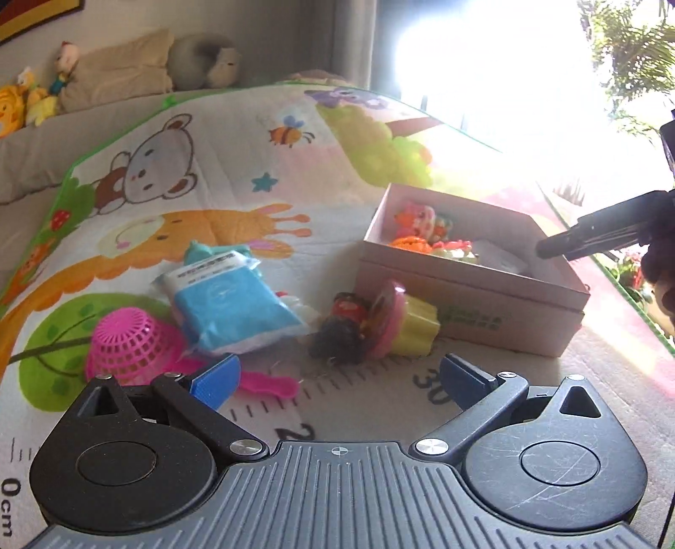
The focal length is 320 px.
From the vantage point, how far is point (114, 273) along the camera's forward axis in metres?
0.271

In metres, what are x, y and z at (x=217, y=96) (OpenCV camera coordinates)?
(-0.270, -0.404, 0.581)

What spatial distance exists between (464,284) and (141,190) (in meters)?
0.591

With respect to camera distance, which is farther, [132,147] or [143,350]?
[132,147]

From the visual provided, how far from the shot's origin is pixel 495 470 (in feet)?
0.161

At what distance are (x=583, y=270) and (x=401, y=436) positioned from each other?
0.386 metres

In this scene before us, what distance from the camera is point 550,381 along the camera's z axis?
0.207 meters

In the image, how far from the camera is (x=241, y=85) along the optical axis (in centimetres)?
108.7

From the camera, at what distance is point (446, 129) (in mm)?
573

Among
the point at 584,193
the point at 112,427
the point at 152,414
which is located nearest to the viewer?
the point at 112,427

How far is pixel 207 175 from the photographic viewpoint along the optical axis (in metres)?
0.525

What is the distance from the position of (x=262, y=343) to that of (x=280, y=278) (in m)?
0.109

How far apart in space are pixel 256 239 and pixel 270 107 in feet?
1.148

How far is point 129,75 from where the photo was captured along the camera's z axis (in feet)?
2.577

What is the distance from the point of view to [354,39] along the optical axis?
732 mm

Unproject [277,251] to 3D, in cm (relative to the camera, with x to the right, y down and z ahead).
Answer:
(-6.6, -3.0, 34.1)

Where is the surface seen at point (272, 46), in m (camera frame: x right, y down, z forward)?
(-0.282, -0.987, 1.057)

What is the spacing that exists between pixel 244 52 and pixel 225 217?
1070 millimetres

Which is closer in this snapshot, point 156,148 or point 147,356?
point 147,356

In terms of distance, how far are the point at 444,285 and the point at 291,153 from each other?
410mm

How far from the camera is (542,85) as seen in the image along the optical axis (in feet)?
4.834

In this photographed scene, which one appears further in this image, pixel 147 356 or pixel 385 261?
pixel 385 261

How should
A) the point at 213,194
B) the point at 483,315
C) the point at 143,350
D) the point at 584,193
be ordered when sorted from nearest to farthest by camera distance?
1. the point at 143,350
2. the point at 483,315
3. the point at 213,194
4. the point at 584,193
